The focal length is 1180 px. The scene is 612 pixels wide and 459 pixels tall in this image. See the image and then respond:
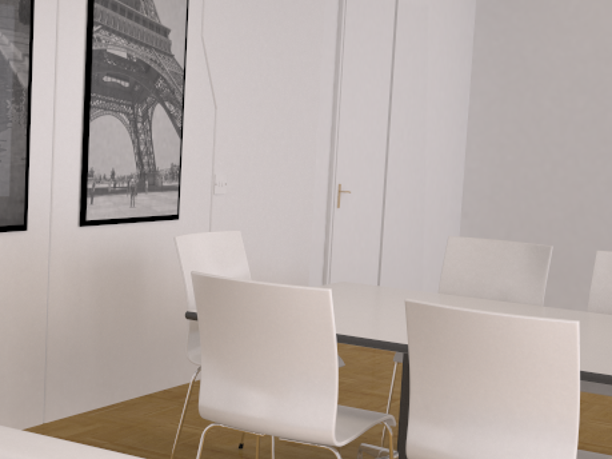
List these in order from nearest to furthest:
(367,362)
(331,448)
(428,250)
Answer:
(331,448), (367,362), (428,250)

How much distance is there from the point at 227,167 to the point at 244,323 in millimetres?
2967

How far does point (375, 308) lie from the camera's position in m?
4.39

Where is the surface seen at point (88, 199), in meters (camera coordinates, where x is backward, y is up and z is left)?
(-5.34, 0.14, 0.99)

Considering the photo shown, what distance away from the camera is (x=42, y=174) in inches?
200

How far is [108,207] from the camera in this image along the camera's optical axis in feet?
17.9

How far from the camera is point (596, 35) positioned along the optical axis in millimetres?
9373

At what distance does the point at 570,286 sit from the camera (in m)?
9.56

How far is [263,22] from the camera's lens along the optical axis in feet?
21.6

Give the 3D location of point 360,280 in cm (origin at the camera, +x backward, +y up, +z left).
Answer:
(-832, -36, -38)

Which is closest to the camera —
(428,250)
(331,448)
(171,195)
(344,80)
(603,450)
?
(331,448)

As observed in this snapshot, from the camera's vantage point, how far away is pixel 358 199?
8.16 m

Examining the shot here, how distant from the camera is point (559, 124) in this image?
9545 mm

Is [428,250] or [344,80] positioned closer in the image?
[344,80]

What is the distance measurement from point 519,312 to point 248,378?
1.38 m

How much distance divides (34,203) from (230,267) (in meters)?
0.93

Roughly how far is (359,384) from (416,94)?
10.3 feet

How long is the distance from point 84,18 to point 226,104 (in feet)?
4.10

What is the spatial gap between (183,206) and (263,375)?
2646 mm

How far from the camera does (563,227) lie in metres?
9.56

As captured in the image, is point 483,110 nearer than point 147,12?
No

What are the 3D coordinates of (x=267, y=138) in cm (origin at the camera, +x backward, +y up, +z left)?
(-673, 52, 22)

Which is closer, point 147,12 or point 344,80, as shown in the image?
point 147,12
